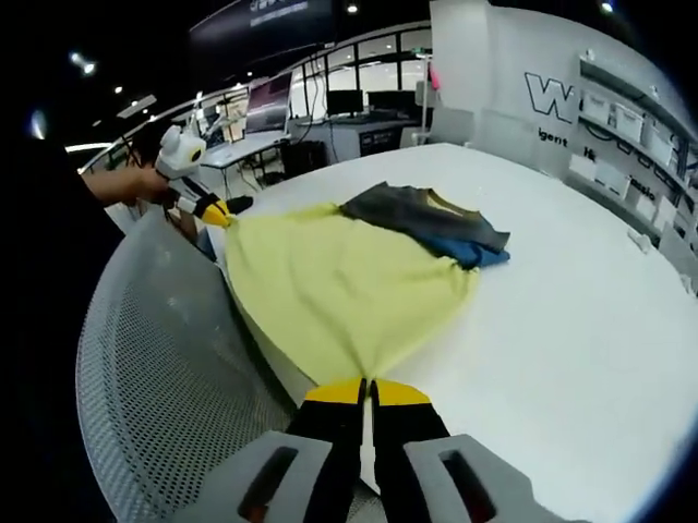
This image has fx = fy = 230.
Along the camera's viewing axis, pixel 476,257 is 297 millimeters out.
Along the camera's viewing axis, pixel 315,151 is 2310 millimeters out.
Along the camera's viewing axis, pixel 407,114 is 2132 millimeters out.
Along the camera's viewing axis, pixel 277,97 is 578 millimeters out.
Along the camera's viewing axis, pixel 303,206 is 490 millimeters out.
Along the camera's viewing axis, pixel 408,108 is 2250 millimeters out.
